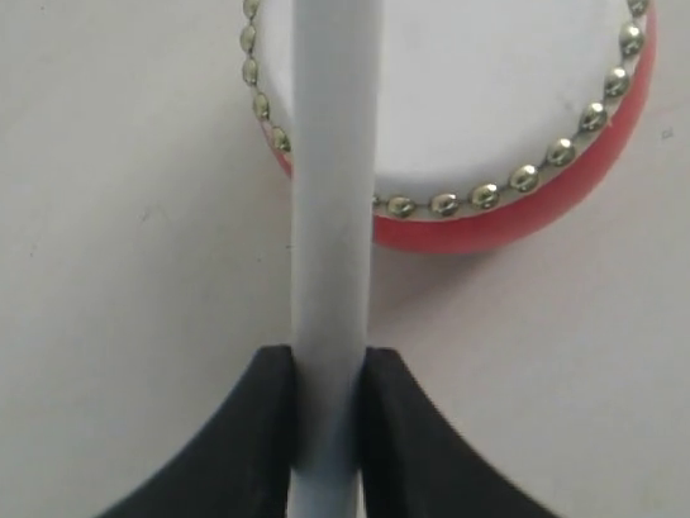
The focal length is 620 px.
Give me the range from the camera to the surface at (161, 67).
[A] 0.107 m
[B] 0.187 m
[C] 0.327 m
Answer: [C] 0.327 m
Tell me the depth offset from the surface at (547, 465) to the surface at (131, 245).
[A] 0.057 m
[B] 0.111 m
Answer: [A] 0.057 m
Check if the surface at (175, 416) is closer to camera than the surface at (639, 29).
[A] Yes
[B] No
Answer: [B] No
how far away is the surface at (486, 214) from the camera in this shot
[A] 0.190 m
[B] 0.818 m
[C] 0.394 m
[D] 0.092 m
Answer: [A] 0.190 m
